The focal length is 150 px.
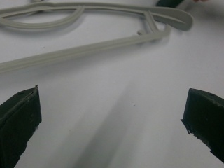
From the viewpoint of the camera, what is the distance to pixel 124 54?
0.21 meters

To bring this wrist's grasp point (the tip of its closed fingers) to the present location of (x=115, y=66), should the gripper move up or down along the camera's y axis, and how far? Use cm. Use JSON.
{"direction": "up", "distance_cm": 3.0}

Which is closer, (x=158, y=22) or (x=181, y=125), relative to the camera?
(x=181, y=125)

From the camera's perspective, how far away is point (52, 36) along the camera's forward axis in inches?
7.67

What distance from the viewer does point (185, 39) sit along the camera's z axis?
0.26 m

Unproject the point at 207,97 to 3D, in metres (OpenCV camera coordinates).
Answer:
(0.048, 0.007, 0.082)

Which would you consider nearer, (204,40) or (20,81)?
(20,81)

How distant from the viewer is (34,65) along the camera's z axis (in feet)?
0.55

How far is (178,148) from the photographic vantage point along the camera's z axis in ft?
0.53

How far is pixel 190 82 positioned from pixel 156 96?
0.06 meters

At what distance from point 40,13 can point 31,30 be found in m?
0.04

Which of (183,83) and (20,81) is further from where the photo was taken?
(183,83)

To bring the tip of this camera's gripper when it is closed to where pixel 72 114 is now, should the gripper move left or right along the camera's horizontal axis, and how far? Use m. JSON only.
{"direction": "left", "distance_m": 0.039}

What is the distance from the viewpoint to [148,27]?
0.827ft

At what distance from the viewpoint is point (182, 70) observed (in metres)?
0.22

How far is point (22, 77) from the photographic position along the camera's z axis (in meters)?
0.16

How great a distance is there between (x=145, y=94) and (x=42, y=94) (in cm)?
11.5

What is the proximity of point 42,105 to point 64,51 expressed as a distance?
7.3 cm

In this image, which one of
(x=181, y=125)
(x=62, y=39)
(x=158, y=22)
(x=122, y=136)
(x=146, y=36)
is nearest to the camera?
(x=122, y=136)

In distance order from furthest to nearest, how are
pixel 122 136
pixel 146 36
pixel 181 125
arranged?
1. pixel 146 36
2. pixel 181 125
3. pixel 122 136

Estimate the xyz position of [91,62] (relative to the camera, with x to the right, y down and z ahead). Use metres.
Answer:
(-0.026, -0.027, 0.189)

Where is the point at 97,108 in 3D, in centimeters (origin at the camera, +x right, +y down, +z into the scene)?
(-1.6, 2.6, 16.0)

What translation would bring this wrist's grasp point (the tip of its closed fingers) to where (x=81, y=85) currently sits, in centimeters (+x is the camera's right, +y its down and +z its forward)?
(-3.4, -0.6, 5.5)

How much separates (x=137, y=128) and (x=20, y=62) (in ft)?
0.49

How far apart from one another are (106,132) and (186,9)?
288mm

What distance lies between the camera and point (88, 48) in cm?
19.6

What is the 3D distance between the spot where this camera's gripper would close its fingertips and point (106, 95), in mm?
57
